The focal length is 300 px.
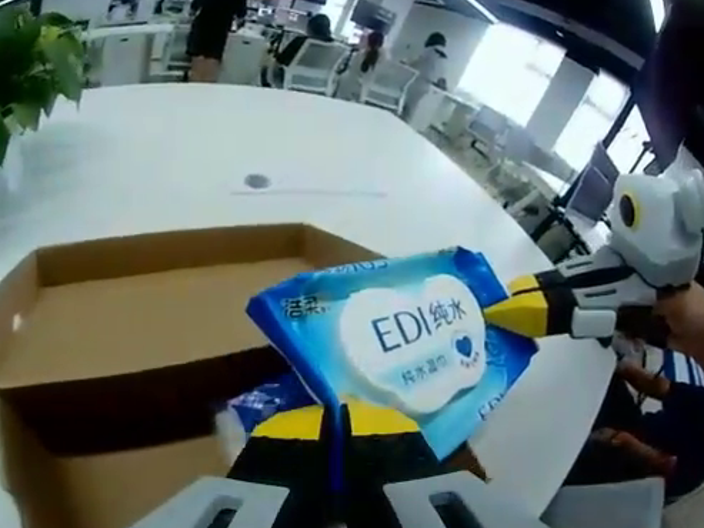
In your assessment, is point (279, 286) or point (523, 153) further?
point (523, 153)

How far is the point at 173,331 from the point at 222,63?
291.9 centimetres

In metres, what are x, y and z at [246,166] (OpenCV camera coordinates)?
(-0.174, -0.163, 0.461)

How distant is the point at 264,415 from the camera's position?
17.4cm

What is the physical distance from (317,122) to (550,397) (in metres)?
0.787

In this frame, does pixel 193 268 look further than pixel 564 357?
No

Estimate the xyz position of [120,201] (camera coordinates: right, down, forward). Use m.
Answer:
(-0.303, -0.085, 0.306)

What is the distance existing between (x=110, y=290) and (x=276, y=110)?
653 millimetres

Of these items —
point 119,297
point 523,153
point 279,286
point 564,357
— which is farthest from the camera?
point 523,153

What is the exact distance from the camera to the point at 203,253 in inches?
10.70

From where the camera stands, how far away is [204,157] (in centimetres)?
43.9

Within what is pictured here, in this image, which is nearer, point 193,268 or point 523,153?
point 193,268

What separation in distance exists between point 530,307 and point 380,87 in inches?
122.22

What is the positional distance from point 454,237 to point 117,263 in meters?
0.528

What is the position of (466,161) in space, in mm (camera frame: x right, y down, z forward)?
(1644, -1459, 3934)

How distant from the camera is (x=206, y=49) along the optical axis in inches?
71.97

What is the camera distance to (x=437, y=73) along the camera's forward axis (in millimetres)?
3092

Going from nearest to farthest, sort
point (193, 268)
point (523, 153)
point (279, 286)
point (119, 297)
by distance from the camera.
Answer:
point (279, 286) → point (119, 297) → point (193, 268) → point (523, 153)

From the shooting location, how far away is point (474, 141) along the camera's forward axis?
4199 millimetres

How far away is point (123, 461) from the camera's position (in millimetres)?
138

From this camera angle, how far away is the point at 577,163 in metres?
3.385

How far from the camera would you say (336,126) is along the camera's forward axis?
747 mm

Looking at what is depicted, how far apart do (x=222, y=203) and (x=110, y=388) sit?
0.300 metres
